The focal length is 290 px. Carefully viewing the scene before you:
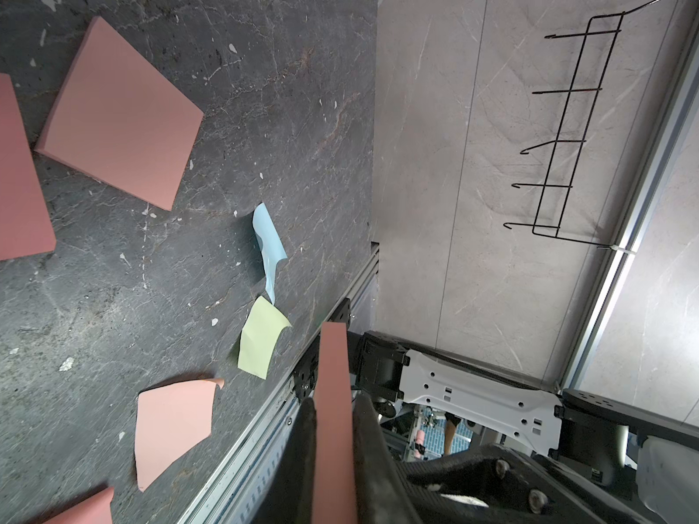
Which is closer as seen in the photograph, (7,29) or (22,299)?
(7,29)

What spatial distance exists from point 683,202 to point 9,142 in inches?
32.01

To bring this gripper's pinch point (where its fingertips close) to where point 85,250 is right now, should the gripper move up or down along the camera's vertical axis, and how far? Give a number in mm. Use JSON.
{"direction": "up", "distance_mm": 53}

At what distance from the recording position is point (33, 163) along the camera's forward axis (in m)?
0.130

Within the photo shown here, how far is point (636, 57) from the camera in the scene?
466 mm

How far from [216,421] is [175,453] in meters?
0.049

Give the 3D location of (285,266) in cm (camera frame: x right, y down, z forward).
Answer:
(-8.2, 0.4, 37.0)

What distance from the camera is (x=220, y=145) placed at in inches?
9.50

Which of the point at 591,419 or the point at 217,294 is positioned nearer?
the point at 217,294

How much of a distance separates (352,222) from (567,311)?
0.506 meters

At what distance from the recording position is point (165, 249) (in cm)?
21.0

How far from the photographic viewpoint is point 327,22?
363 mm

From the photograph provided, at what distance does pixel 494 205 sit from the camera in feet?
2.066

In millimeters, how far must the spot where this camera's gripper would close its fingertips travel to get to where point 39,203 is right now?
164

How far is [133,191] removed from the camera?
18.0 centimetres

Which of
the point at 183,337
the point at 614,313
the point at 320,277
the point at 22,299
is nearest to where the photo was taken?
the point at 22,299

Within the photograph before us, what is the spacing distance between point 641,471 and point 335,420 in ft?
1.285

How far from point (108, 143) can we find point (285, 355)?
1.033ft

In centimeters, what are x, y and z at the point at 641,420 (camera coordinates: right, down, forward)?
(29.5, 15.1, 31.9)

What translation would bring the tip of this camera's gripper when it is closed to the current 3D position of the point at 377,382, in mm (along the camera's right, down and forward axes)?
(45, 119, 346)

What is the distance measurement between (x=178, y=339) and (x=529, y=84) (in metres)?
0.648

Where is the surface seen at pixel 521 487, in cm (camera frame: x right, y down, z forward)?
(6.4, 7.9, 11.6)

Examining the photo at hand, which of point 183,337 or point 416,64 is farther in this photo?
point 416,64

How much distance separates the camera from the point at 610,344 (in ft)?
2.159

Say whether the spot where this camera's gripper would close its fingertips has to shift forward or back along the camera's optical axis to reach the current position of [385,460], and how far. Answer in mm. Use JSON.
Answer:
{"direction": "back", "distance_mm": 35}

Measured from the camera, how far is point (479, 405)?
1.280ft

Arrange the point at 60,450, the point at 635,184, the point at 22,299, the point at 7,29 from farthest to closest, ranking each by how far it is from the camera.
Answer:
the point at 635,184
the point at 60,450
the point at 22,299
the point at 7,29
